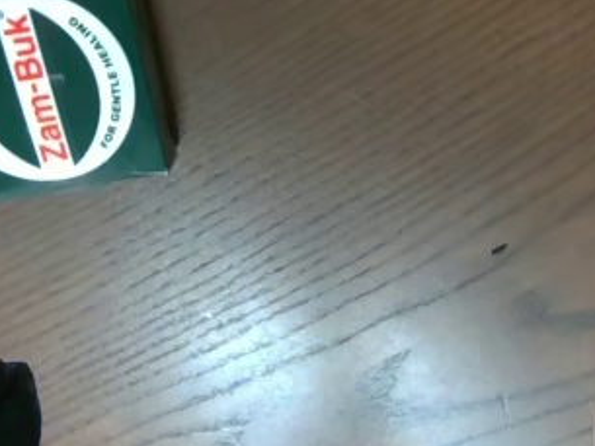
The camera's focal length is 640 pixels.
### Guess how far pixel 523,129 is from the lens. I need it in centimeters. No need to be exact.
The depth is 22cm.

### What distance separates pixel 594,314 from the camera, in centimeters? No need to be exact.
It's roughly 26cm from the lens.

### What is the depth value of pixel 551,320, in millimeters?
Estimated at 258mm.

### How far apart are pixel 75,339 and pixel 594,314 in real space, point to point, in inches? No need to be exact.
roughly 8in

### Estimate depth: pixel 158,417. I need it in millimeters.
The camera is 266mm from pixel 158,417.

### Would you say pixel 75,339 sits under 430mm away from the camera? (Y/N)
Y

